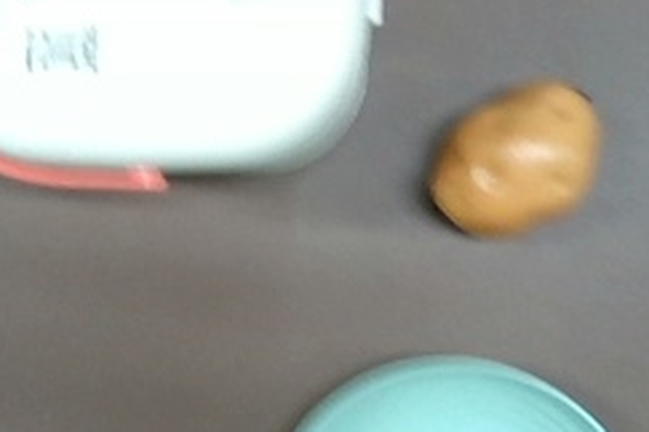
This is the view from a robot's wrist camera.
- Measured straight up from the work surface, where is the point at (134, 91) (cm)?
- 18.6cm.
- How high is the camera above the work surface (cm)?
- 57.8cm.
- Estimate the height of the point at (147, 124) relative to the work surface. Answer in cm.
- 18.0cm.
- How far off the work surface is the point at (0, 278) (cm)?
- 0.0cm.
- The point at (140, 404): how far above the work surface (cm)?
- 0.0cm.
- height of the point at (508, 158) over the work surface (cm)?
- 4.9cm.
